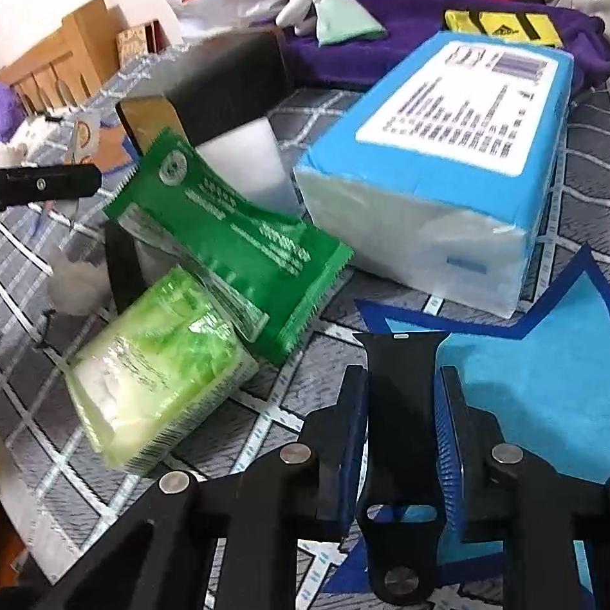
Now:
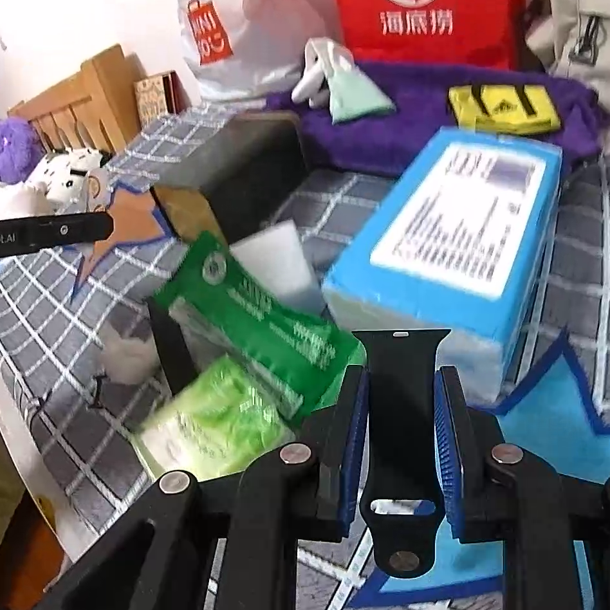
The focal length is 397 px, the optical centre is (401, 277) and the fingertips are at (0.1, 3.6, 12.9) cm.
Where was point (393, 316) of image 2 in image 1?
[384, 195]
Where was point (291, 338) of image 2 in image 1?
[256, 239]
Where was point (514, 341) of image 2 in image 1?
[533, 242]
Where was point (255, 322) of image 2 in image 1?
[214, 223]
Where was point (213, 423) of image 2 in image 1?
[158, 347]
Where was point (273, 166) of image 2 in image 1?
[251, 83]
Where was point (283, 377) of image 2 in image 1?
[244, 290]
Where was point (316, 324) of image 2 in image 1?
[287, 224]
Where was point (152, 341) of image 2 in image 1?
[105, 266]
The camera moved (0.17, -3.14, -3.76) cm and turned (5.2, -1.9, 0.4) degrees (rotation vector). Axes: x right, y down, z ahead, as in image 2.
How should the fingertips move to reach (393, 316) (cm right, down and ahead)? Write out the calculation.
In image 1: (384, 195)
Lens distortion: small
Corrected for the turn = (384, 195) rotated by (-5.2, 1.9, -0.4) degrees = (397, 232)
Shift in y = 232 - 316 = -84 px
Pixels from centre = 232 - 277 = -45 px
Depth = (focal length × move down - pixels from centre × move ahead) / shift = (397 × (-3.14) - (-45) × (-3.76)) / (-84) = (-1246.58 - 169.2) / (-84) = -1415.78 / (-84) = 16.9 cm
Right of the camera = (x - centre x) × depth / focal length = (393 - 401) × 16.9 / 397 = -0.3 cm
Down from the camera = (y - centre y) × depth / focal length = (316 - 277) × 16.9 / 397 = 1.7 cm
From the fingertips = (right, down, depth) - fingertips = (-0.3, 1.7, 16.9) - (0.1, 3.6, 12.9) = (-0.4, -1.9, 4.0) cm
Would closing now pinch that exact spot? no
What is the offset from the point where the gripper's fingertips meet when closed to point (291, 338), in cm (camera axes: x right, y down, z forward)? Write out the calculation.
In image 1: (256, 239)
Lens distortion: small
Corrected for the turn = (256, 239) rotated by (-5.2, 1.9, -0.4) degrees = (271, 276)
Shift in y = 276 - 338 = -62 px
Pixels from centre = 276 - 277 = -1 px
Depth = (focal length × move down - pixels from centre × move ahead) / shift = (397 × (-3.14) - (-1) × (-3.76)) / (-62) = (-1246.58 - 3.76) / (-62) = -1250.34 / (-62) = 20.2 cm
Right of the camera ≈ -5.8 cm
Down from the camera ≈ 3.2 cm
From the fingertips = (right, down, depth) - fingertips = (-5.8, 3.2, 20.2) - (0.1, 3.6, 12.9) = (-5.9, -0.4, 7.3) cm
Would closing now pinch that exact spot? no
